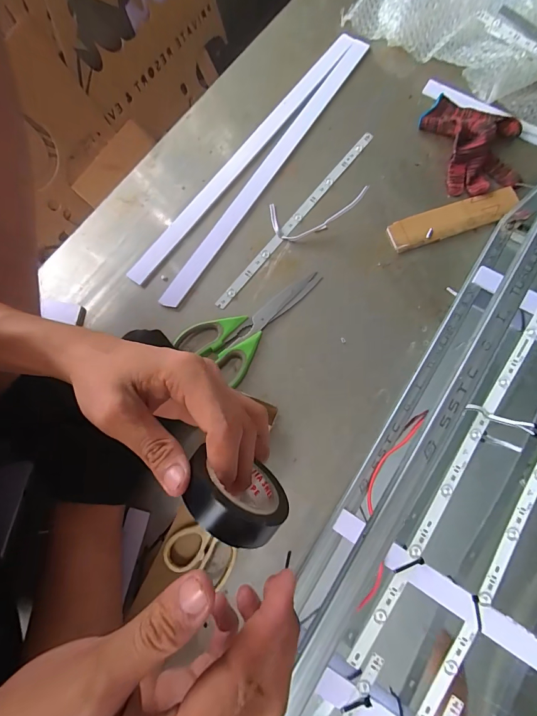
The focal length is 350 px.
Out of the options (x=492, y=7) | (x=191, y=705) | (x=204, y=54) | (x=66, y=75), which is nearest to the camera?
(x=191, y=705)

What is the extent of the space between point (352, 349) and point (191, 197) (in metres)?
0.333

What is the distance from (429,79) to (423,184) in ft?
0.619

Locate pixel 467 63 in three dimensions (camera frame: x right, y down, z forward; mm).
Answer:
(297, -441, 530)

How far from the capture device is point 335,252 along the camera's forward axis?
510 mm

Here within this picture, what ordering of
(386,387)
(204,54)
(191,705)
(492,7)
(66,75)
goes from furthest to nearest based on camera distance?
(204,54)
(66,75)
(492,7)
(386,387)
(191,705)

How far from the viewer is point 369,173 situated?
0.527 metres

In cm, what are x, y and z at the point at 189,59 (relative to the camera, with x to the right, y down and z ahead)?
(-27.5, -104.5, 124.0)

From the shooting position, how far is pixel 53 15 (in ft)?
2.844

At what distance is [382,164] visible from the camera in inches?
20.94

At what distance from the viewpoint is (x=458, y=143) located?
52.2cm

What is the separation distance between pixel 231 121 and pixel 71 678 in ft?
2.192

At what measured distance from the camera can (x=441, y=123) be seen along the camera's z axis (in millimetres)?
531

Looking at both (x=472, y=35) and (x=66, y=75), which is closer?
(x=472, y=35)

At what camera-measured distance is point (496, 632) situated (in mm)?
379

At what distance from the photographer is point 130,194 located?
0.538m

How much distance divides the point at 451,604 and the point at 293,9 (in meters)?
0.900

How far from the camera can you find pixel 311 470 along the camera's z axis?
17.77 inches

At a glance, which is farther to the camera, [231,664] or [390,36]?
[390,36]

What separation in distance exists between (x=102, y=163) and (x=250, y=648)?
1.371 metres

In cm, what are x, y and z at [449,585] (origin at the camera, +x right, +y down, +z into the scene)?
(19.7, 24.7, 38.6)

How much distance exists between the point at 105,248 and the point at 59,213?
766mm

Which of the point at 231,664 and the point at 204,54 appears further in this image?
the point at 204,54
